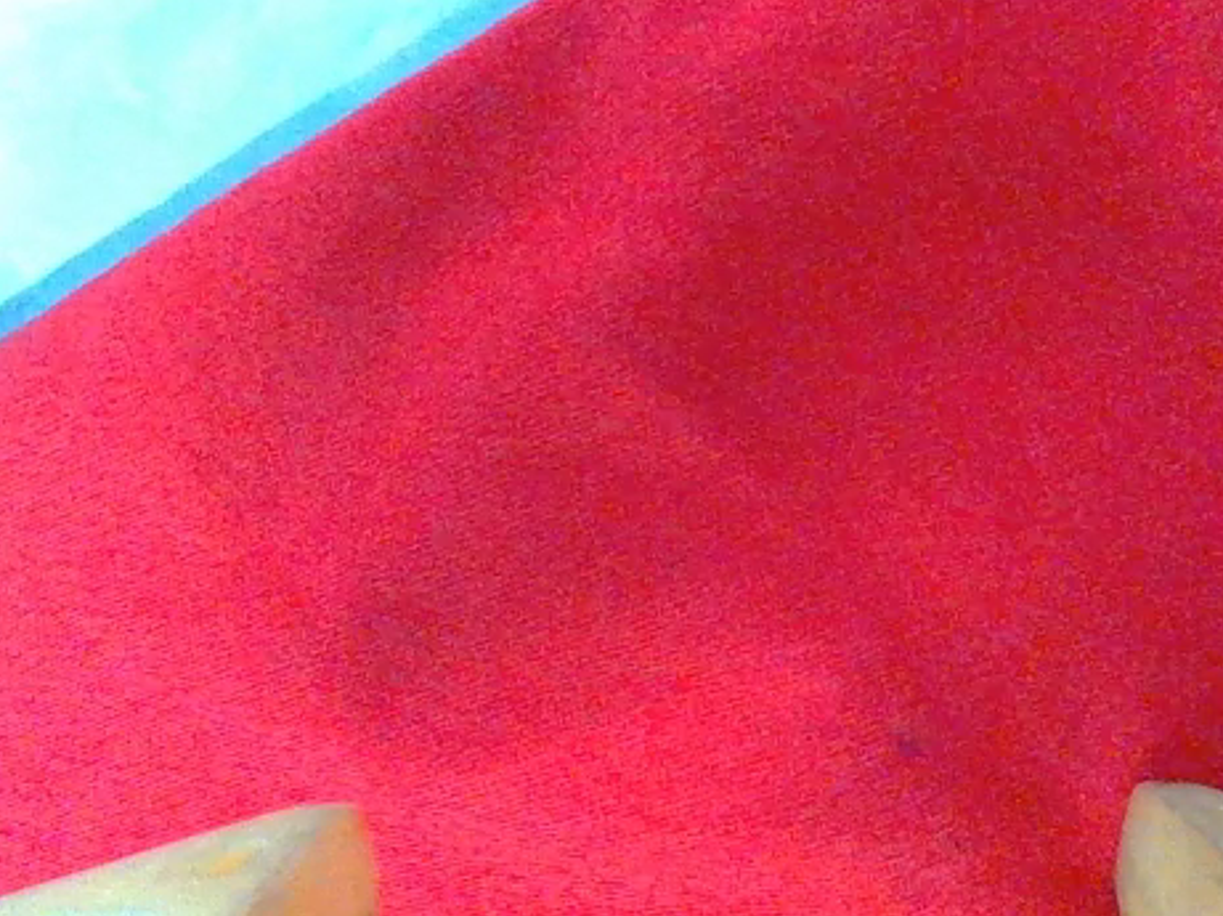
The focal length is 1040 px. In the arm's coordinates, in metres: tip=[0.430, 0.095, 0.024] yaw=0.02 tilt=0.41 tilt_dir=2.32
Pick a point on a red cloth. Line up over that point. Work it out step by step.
Red cloth: pixel (921, 373)
Going straight down, the gripper lands at: (762, 813)
Offset right in the picture ≈ 0.015 m
Offset up in the picture ≈ 0.042 m
Picture right, in the arm's axes = (cos(yaw), sin(yaw)) = (cos(0.02), sin(0.02)) = (1.000, 0.020)
Picture up, in the arm's axes = (-sin(yaw), cos(yaw)) = (-0.020, 1.000)
Move = offset right × picture right + offset up × picture up = 0.015 × (1.000, 0.020) + 0.042 × (-0.020, 1.000) = (0.014, 0.042) m
New position = tip + move = (0.430, 0.095) + (0.014, 0.042) = (0.444, 0.137) m
Length of the move = √(0.014² + 0.042²) = 0.044 m
Already lined up (within 0.02 m)? 0.044 ≥ 0.02, so no
